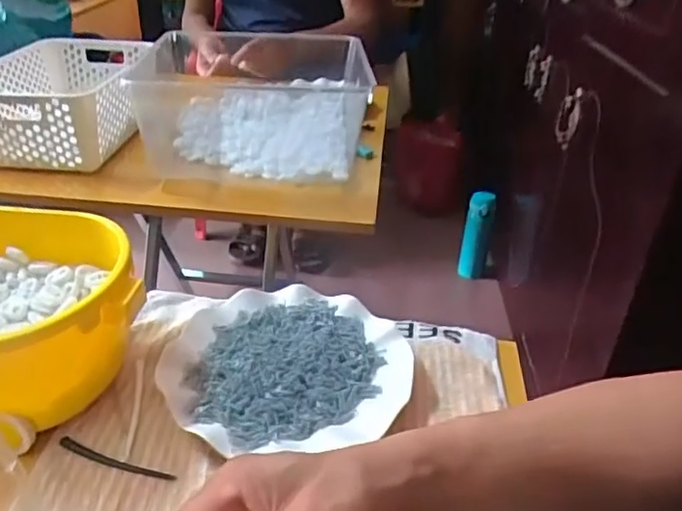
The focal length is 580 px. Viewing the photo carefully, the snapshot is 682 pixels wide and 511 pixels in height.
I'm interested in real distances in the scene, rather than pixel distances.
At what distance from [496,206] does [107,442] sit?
1203 mm

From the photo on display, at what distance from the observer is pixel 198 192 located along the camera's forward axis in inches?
28.26

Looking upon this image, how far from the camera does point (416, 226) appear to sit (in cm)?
186.1

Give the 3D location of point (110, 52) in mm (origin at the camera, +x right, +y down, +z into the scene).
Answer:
(-377, -332, 927)

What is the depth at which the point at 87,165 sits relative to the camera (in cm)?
76.1

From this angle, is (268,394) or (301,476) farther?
(268,394)

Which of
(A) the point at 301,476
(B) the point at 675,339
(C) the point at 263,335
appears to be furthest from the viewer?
(B) the point at 675,339

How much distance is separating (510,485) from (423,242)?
1.549 meters

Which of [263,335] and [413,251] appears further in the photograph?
[413,251]

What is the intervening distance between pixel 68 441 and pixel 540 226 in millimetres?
743

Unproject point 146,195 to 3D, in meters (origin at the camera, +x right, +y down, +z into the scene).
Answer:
(-0.244, -0.075, 0.716)

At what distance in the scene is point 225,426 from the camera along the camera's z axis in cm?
39.3

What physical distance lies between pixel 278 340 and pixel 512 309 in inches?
25.45

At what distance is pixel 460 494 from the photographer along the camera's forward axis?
34.8 centimetres

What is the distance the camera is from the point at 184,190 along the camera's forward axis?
2.356ft

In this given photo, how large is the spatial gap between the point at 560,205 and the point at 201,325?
0.622 m

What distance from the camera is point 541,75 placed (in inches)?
48.50

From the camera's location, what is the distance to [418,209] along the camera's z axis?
183.5 cm

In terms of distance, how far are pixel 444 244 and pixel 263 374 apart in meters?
1.526

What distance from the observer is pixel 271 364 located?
17.55 inches

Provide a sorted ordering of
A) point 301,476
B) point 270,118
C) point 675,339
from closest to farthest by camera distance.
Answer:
point 301,476 < point 675,339 < point 270,118

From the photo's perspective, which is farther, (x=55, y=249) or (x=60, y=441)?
(x=55, y=249)

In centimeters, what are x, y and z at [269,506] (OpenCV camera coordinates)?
(-3.5, 12.3, 28.7)
